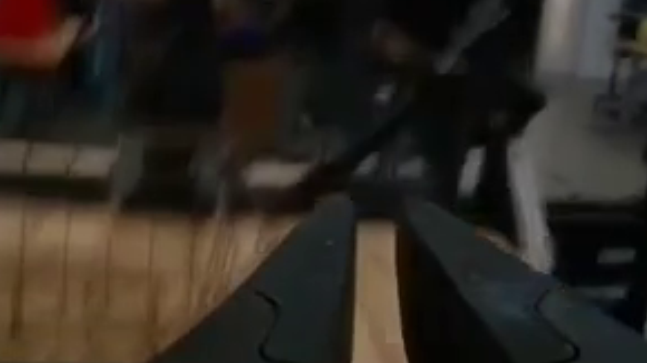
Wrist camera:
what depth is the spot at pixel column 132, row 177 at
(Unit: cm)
around 76.1 centimetres

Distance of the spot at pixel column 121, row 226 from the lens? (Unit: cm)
around 70.7 centimetres

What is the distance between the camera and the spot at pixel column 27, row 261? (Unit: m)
around 0.604 metres

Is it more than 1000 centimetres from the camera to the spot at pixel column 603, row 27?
no

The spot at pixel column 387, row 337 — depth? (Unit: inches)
around 22.5 inches

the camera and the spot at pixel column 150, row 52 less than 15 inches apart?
no

